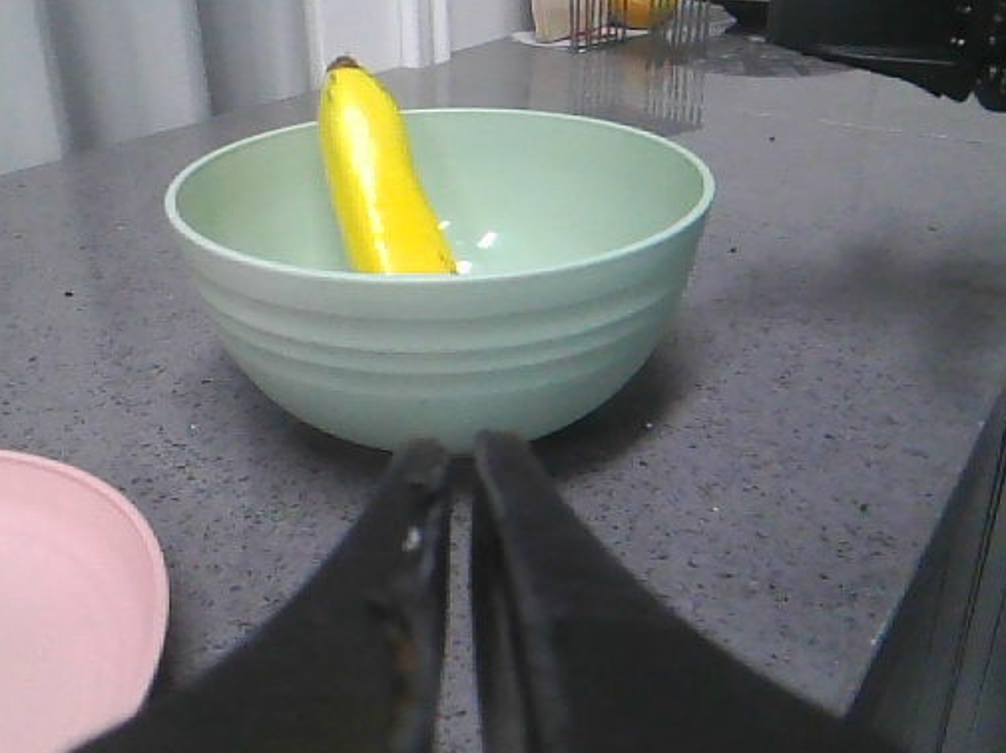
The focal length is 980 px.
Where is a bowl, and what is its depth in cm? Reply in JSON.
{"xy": [447, 303], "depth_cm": 27.8}
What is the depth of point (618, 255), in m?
0.288
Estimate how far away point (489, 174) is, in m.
0.452
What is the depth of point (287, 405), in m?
0.333
